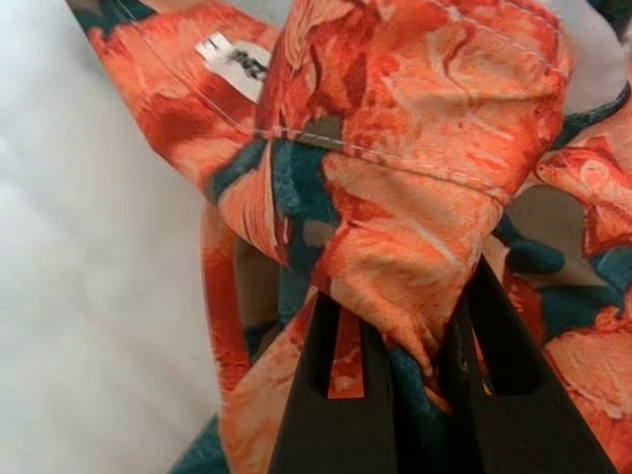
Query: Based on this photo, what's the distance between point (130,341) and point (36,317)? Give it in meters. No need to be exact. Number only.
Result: 0.03
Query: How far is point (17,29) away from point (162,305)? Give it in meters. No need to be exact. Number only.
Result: 0.12
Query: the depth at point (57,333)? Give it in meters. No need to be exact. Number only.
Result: 0.20
